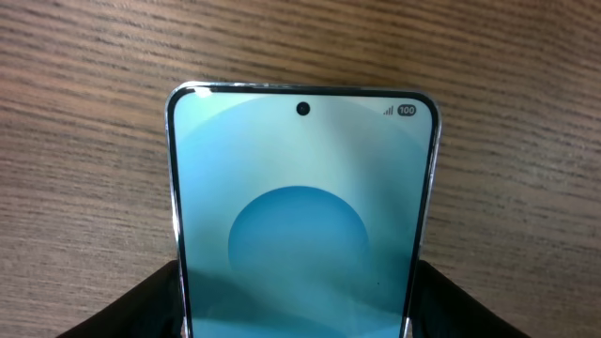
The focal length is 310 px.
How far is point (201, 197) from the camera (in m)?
0.079
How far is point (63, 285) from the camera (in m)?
0.100
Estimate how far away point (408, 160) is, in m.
0.079
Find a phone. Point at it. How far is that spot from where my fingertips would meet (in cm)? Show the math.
Where the fingertips would meet: pixel (298, 277), depth ≈ 9.5 cm
Phone: pixel (301, 161), depth ≈ 7.8 cm
Ahead = object depth − fingertip depth = 7.8 − 9.5 = -1.7 cm
Right of the fingertips ≈ 0.1 cm
Down from the fingertips ≈ -3.6 cm
Distance = √(ahead² + right² + down²) = √((-1.7)² + 0.1² + (-3.6)²) = 4.0 cm
